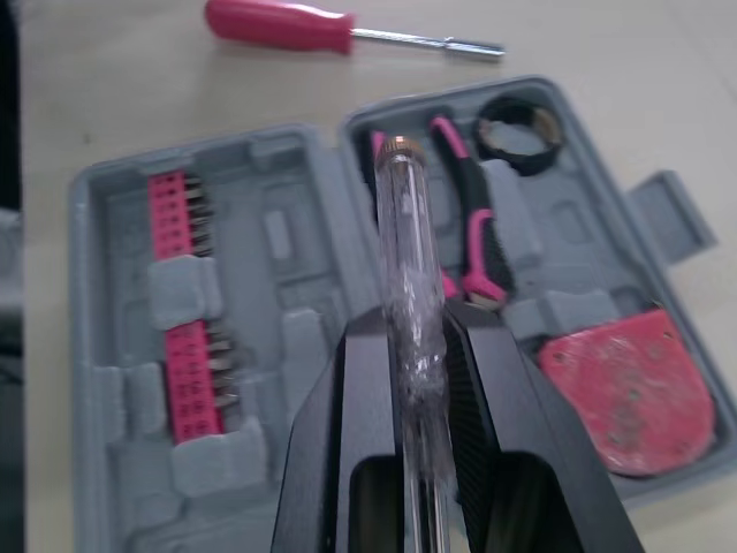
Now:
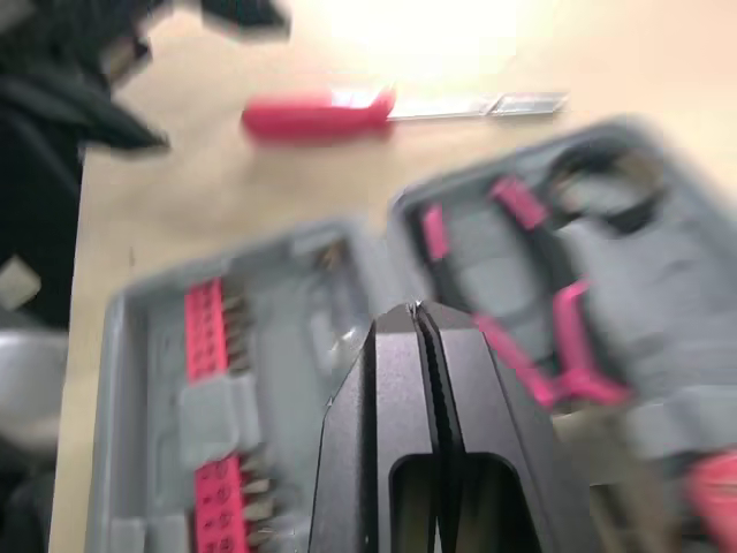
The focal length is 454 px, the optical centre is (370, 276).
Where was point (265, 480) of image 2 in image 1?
[226, 341]
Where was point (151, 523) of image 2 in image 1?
[127, 370]
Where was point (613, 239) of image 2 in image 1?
[521, 176]
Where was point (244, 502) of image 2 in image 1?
[209, 356]
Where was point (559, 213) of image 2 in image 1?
[483, 149]
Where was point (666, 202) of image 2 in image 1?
[567, 151]
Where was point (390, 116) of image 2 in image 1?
[354, 31]
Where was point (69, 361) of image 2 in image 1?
[25, 232]
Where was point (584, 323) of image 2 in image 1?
[489, 240]
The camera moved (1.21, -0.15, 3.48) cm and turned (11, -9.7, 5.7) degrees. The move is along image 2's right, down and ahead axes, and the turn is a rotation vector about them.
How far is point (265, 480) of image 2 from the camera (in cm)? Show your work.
Match in image 1: (226, 341)
Lens distortion: small
Without the rotation = (226, 341) rotated by (-11, 9.7, -5.7) degrees = (314, 440)
Shift in x = 314 - 265 = 49 px
Pixels from centre = 314 - 370 = -56 px
Depth = (focal length * move right - pixels from centre * move ahead) / shift = (454 * 1.21 - (-56) * 3.48) / 49 = (549.34 - (-194.88)) / 49 = 744.22 / 49 = 15.2 cm
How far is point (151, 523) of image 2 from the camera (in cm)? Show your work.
Match in image 1: (127, 370)
Lens distortion: small
Without the rotation = (127, 370) rotated by (-11, 9.7, -5.7) degrees = (221, 476)
Shift in x = 221 - 151 = 70 px
Pixels from centre = 221 - 370 = -149 px
Depth = (focal length * move right - pixels from centre * move ahead) / shift = (454 * 1.21 - (-149) * 3.48) / 70 = (549.34 - (-518.52)) / 70 = 1067.86 / 70 = 15.3 cm
